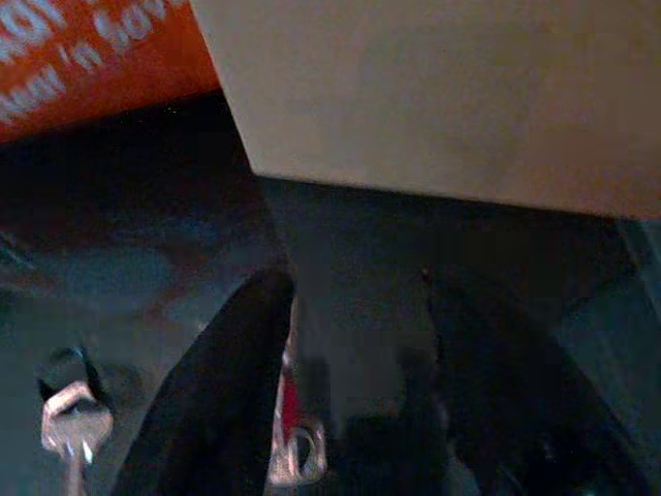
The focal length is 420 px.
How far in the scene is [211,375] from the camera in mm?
69

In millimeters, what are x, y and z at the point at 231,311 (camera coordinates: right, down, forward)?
(-19, 14, 84)

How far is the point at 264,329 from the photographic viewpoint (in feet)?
0.258

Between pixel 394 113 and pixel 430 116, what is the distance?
0.034ft

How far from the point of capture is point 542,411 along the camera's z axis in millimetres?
61

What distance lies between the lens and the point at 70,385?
5.99 inches

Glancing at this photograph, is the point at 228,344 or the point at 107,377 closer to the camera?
the point at 228,344

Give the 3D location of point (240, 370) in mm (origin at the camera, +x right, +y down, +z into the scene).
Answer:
(-15, 21, 70)

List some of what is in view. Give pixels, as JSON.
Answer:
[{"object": "red-capped key", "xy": [289, 404]}]

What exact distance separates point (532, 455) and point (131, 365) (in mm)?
143

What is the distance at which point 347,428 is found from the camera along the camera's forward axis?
0.484 ft

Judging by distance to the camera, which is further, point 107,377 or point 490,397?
point 107,377

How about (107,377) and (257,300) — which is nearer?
(257,300)

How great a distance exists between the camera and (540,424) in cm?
6.1

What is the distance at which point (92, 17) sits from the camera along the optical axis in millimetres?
141

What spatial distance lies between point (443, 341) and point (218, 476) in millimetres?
53

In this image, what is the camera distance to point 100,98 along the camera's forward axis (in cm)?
17.3
